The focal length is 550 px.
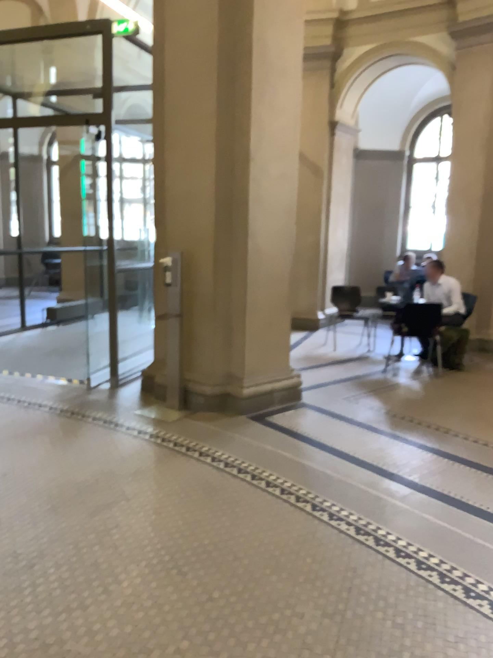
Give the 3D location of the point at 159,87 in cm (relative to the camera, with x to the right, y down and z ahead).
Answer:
(-74, -200, 463)

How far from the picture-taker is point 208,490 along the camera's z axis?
3250 millimetres

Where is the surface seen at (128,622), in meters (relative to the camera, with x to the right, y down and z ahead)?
(-0.46, 1.15, 2.16)

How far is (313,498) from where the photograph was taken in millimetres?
3191

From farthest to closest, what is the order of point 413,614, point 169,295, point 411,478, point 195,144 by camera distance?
point 169,295 > point 195,144 > point 411,478 > point 413,614

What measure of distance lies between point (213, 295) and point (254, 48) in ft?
6.39

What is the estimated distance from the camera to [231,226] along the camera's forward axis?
179 inches

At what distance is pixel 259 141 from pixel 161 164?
2.95ft

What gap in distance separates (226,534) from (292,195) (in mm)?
2973

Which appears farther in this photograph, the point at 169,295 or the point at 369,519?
the point at 169,295

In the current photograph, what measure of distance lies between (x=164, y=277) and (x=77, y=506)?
7.57 feet

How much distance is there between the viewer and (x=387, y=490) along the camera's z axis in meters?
3.32

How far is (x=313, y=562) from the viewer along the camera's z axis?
2580 millimetres

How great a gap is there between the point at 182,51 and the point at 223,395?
2.83 meters

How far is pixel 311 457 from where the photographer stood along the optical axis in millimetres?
3781

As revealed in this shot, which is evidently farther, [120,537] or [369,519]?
[369,519]

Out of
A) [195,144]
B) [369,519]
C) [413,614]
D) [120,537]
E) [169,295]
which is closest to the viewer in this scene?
[413,614]

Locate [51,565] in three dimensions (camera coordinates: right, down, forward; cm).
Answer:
(-89, 108, 251)

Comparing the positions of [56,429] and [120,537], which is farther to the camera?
[56,429]

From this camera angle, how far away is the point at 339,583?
96.0 inches

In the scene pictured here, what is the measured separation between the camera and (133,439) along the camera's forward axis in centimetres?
400

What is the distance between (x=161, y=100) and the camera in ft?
15.2

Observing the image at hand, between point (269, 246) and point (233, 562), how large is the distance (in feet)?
8.99
